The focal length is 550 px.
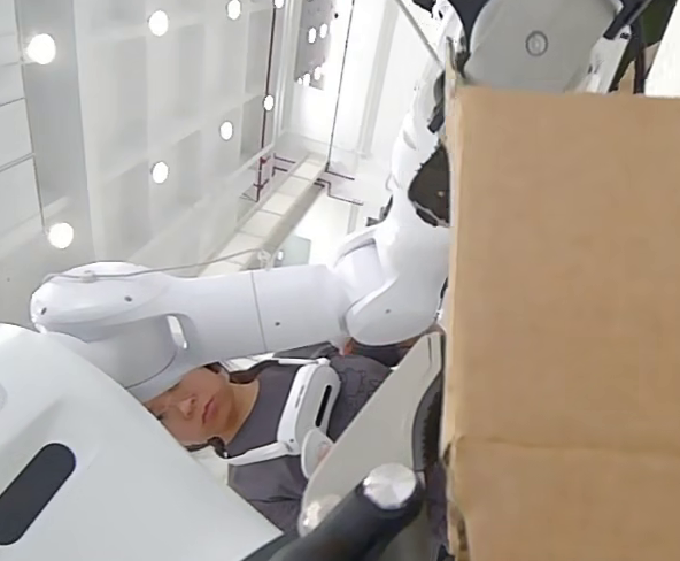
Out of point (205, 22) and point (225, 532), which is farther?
point (205, 22)

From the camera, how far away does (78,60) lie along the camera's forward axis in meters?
5.028

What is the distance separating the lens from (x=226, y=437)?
956 mm

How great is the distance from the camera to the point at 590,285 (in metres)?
0.081

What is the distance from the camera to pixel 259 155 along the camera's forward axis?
7.336 metres

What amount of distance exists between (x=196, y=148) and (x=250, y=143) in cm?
79.3

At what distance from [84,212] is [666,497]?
19.103ft

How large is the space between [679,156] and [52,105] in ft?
18.810

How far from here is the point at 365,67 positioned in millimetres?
6873

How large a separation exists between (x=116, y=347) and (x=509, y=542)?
53.8 cm

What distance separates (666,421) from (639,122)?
67 mm

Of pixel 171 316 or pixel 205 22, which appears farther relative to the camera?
pixel 205 22

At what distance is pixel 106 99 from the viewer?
5.474 meters

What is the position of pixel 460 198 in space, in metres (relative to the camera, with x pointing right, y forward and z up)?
(0.021, 0.098, 0.015)

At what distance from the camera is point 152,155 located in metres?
6.103

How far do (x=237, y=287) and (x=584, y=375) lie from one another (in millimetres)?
510

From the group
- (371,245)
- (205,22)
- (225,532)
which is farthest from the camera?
(205,22)

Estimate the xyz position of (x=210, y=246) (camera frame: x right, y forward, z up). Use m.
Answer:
(-1.452, 6.875, 0.385)

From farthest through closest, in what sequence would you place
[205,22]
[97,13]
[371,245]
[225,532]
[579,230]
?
[205,22], [97,13], [371,245], [225,532], [579,230]

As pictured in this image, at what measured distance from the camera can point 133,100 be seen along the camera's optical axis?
575.9 cm

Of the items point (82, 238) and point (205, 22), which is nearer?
point (82, 238)

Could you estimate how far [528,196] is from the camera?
9.6 cm

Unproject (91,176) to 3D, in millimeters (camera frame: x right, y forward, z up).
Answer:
(-2094, 5351, 883)
